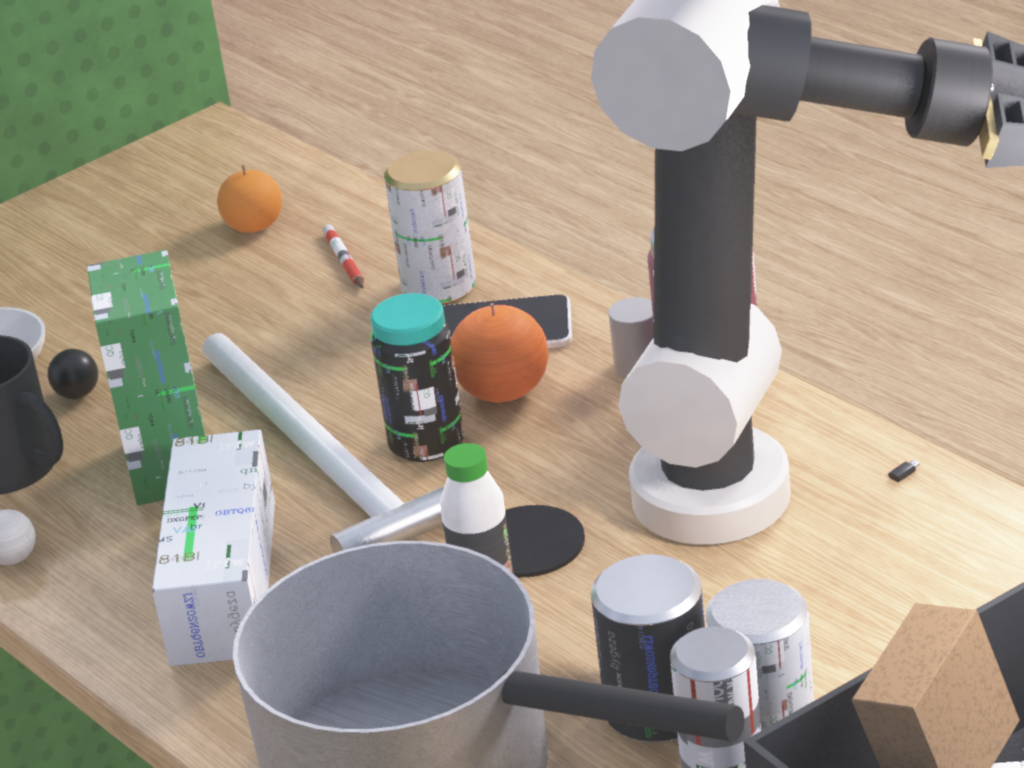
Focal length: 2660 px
distance camera the pen @ (343, 256)
A rough figure will do. Reply in plain English.
About 2.4 meters.
Looking at this photo, would you say pixel (628, 342) is nearer to the camera than the can @ (644, 627)? Return a boolean.
False
Estimate the true distance between pixel (759, 533) and the box @ (212, 543). A rough figure will do. Reply in plain English.
Best guess: 0.4 meters.
Estimate the camera's range to the pot @ (420, 664). A rough figure will do. Reply in plain English.
I'd say 1.9 meters.
So how far away from us is the box @ (212, 543) in this picture? A rough figure will do. Reply in plain English.
The depth is 1.9 meters.
Give me the depth of pixel (455, 259). A rough figure will do. Reply in plain English.
About 2.3 meters from the camera.
Give the 3D distance separating the can @ (644, 627) and the pot @ (420, 664). A rough figure will do. Reply in plain English.
0.2 meters or so.
Where along the depth axis is pixel (457, 443), counting from the camera? A rough figure will do. Reply in plain English.
Maybe 2.1 meters.
